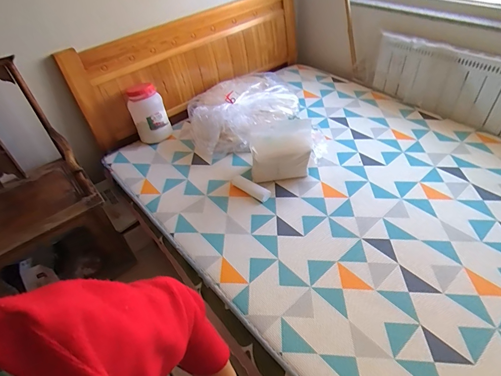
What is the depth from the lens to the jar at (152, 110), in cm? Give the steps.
Opposite edges: (137, 84), (161, 141)
Real size across the view ≈ 31.7 cm
Size in pixels = sqrt((161 - 137)^2 + (141 - 84)^2) = 62 px
Focal length ≈ 320 px
Distance from the camera = focal length * real size / size in pixels = 320 * 31.7 / 62 = 163.6 cm
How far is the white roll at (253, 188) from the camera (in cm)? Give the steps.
Opposite edges: (233, 177), (268, 199)
Real size across the view ≈ 17.9 cm
Size in pixels = sqrt((268 - 233)^2 + (199 - 177)^2) = 41 px
Distance from the camera = focal length * real size / size in pixels = 320 * 17.9 / 41 = 139.7 cm
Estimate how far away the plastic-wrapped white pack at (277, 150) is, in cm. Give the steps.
Opposite edges: (282, 120), (281, 180)
Real size across the view ≈ 25.6 cm
Size in pixels = sqrt((282 - 281)^2 + (180 - 120)^2) = 60 px
Distance from the camera = focal length * real size / size in pixels = 320 * 25.6 / 60 = 136.5 cm
